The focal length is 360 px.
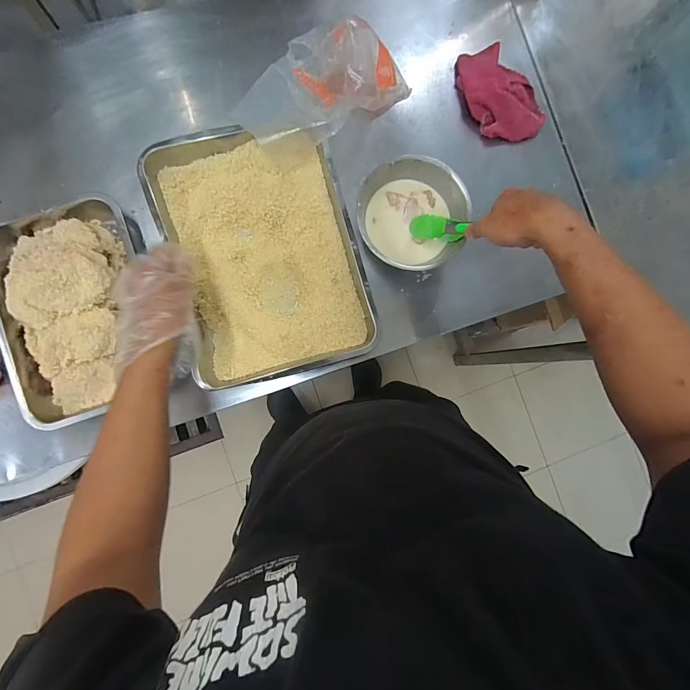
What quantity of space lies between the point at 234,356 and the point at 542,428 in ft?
4.572

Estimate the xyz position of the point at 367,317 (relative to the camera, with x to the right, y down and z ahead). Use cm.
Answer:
(3.7, -4.4, 57.7)

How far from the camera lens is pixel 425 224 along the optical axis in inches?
21.28

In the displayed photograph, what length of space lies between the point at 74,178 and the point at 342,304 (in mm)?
461

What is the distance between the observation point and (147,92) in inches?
23.47

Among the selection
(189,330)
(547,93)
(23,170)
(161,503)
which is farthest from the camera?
(547,93)

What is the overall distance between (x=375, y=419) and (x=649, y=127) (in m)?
0.783

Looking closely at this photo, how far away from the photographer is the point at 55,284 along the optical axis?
0.502 m

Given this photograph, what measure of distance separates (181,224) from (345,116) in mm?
295

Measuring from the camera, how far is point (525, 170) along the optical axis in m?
0.640

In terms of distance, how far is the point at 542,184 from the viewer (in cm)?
64.6

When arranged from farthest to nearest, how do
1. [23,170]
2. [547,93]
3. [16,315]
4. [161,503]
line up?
[547,93]
[23,170]
[16,315]
[161,503]

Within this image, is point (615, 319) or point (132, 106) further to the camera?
point (132, 106)

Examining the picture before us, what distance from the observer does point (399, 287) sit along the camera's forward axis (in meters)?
0.603

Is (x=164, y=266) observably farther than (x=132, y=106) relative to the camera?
No

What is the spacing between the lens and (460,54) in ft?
2.064

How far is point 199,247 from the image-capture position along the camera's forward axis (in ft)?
1.860

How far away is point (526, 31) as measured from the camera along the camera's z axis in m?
0.650

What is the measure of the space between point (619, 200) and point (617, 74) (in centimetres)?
24.4

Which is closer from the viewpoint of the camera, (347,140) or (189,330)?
(189,330)

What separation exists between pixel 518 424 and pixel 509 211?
1.389 meters

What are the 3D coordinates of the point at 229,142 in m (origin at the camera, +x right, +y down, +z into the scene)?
(-0.179, -0.315, 0.559)

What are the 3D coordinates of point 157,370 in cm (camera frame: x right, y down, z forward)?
(-21.2, 2.9, 40.6)
